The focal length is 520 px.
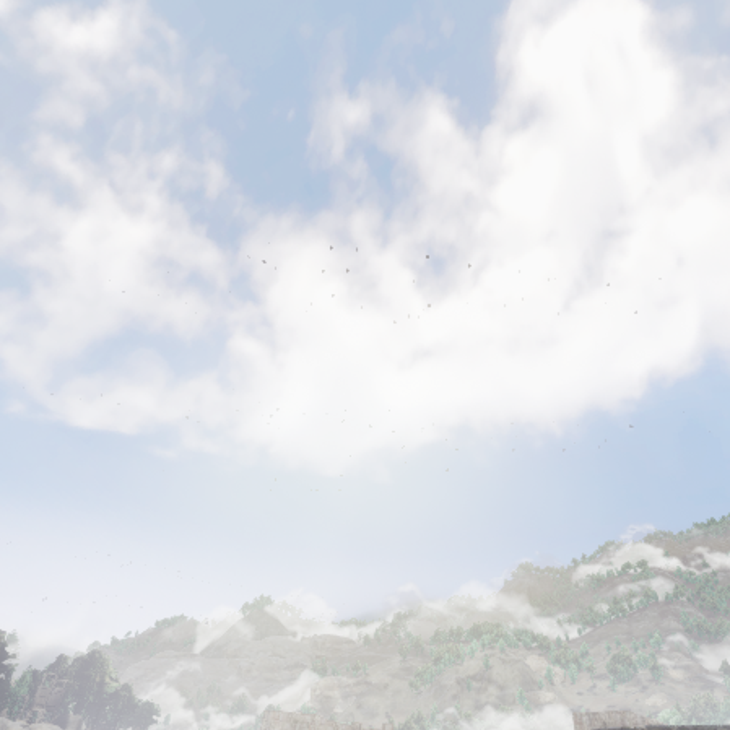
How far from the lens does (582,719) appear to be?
148 feet

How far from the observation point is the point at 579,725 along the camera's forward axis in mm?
45252

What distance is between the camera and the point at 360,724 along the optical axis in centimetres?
7256

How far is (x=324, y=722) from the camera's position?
210 ft

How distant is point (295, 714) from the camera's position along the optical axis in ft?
209
